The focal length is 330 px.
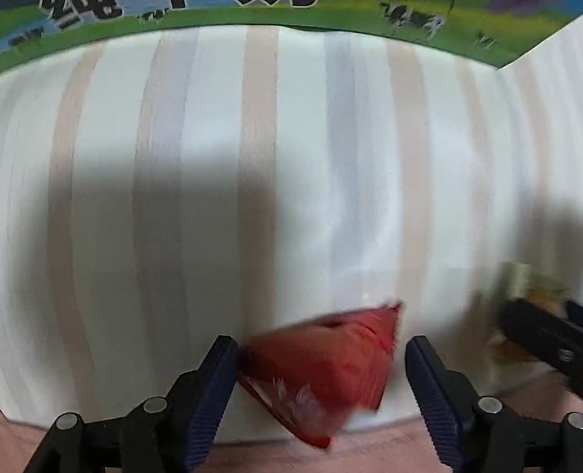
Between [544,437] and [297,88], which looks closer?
[544,437]

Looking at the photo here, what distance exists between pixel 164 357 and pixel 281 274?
0.064 metres

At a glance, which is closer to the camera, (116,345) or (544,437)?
(544,437)

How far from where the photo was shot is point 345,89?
14.4cm

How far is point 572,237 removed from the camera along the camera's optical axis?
0.164 metres

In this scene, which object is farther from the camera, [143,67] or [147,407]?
[143,67]

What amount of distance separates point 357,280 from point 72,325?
0.134 m

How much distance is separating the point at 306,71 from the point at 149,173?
0.283ft

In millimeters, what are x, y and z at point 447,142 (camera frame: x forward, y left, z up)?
(149, -79, 50)

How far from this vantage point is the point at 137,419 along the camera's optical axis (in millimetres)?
69

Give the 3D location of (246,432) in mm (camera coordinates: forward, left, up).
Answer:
(133, 23, -92)

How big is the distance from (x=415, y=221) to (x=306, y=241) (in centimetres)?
5.3

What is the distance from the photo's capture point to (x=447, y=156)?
14.9cm

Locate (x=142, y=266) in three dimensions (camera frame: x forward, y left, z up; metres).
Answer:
(0.127, 0.063, -0.012)

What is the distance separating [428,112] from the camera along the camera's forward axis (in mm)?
148

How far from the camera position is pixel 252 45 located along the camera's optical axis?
13.9 centimetres

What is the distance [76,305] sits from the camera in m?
0.121

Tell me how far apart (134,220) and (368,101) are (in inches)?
4.72

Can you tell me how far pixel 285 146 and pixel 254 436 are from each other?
13.6 centimetres

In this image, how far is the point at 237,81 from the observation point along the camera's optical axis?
0.452ft

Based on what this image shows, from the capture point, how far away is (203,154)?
13.4 cm
